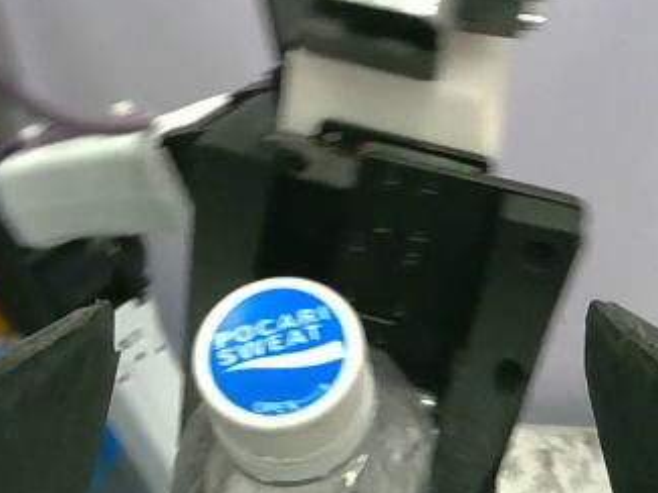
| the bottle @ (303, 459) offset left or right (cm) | 0.8 to the left |
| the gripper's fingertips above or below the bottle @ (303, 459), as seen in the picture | above |
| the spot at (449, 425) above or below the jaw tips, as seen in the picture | below |
